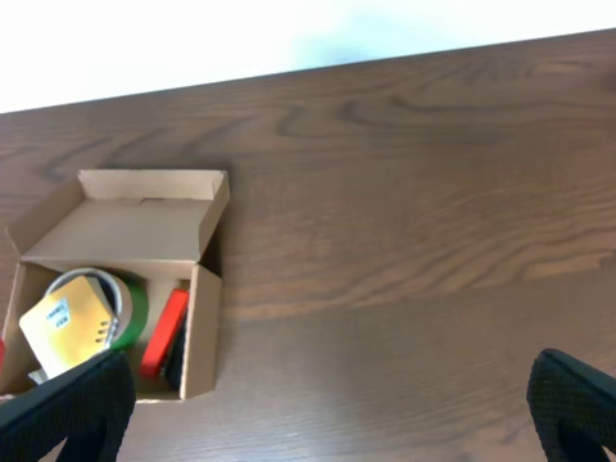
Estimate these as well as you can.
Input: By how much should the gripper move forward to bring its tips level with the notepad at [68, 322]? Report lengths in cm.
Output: 26.8 cm.
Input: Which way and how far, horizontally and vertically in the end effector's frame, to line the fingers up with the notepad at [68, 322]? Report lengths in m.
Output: 0.265 m to the left, then 0.189 m down.
